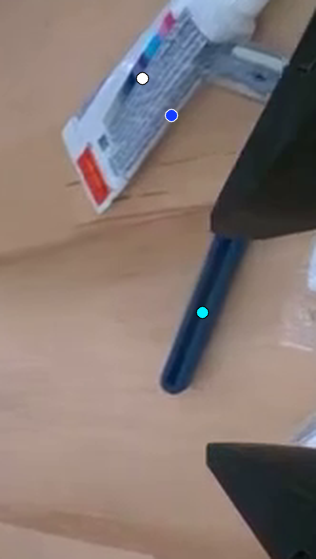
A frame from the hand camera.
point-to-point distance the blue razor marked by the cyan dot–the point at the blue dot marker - 65 mm.
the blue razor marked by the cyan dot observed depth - 216 mm.
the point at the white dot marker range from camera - 209 mm.
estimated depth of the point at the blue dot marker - 211 mm.
